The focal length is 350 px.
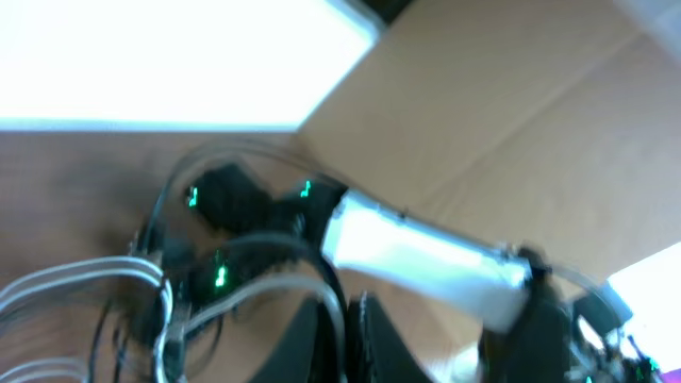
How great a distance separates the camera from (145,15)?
0.447 metres

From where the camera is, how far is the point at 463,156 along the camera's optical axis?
2.892 ft

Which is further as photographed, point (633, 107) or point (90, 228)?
point (633, 107)

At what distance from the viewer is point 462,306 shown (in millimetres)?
319

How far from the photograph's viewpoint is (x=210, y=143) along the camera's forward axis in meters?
0.748

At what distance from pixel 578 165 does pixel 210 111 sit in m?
0.817

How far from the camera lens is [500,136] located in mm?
839

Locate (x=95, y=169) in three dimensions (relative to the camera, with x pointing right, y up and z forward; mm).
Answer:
(-372, 33, 514)

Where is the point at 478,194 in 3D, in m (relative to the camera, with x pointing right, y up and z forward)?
(0.343, -0.006, 0.878)

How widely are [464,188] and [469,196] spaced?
0.076ft

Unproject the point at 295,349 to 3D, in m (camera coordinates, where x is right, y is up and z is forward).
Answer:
(-0.009, -0.029, 0.064)

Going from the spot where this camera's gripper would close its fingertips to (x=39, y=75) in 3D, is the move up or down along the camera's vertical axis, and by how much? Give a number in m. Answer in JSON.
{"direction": "up", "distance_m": 0.179}

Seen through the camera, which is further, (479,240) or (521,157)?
(479,240)

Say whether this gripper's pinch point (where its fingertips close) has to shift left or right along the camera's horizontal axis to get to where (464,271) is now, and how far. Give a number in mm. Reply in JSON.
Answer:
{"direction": "right", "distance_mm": 110}

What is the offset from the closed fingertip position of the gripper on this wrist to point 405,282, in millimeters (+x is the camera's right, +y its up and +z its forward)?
(61, -53, 235)

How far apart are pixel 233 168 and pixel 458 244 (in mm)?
244

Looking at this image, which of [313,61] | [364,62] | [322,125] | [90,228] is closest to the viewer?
[90,228]

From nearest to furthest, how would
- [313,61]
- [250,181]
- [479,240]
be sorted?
[250,181] < [313,61] < [479,240]

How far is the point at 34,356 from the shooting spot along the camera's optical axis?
13.44 inches

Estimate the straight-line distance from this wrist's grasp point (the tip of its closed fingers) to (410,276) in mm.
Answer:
244

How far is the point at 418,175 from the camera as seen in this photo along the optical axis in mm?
938

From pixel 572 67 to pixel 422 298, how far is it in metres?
0.691

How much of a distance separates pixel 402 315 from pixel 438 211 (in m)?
0.287

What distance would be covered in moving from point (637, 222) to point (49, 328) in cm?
102.7

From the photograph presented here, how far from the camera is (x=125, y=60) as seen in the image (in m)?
0.483

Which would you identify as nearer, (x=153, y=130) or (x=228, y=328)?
(x=228, y=328)

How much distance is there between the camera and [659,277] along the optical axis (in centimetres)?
75.3
